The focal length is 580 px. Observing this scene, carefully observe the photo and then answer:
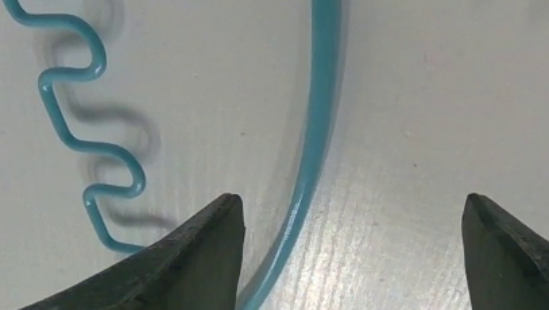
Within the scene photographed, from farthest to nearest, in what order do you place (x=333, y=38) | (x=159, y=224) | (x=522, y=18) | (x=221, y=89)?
(x=159, y=224) → (x=221, y=89) → (x=333, y=38) → (x=522, y=18)

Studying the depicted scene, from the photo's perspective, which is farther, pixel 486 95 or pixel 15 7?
pixel 15 7

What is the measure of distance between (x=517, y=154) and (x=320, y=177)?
6.8 centimetres

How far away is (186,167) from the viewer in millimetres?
224

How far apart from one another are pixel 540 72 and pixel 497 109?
0.058 ft

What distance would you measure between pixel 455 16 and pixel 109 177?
0.147 m

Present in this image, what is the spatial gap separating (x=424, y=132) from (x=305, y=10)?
0.055 m

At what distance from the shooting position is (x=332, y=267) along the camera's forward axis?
229 mm

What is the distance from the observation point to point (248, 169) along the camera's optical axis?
0.216m

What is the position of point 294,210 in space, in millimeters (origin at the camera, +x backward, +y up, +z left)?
(-219, -21, -8)

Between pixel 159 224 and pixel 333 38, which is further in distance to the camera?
pixel 159 224

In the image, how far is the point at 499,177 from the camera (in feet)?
0.607

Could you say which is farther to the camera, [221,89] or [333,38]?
[221,89]

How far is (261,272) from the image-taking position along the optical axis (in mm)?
242

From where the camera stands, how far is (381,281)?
225 millimetres

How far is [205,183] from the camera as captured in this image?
8.89 inches

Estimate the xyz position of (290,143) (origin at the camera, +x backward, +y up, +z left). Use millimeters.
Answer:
(-204, 4, -6)

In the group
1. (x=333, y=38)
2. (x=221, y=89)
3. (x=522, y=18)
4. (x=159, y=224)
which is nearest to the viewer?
(x=522, y=18)

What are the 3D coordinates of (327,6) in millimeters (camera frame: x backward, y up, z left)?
(-171, 44, -16)

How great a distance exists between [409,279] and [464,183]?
50 mm

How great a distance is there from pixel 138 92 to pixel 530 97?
133 mm

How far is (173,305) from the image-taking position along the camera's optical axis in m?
0.096

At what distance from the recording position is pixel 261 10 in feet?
0.593
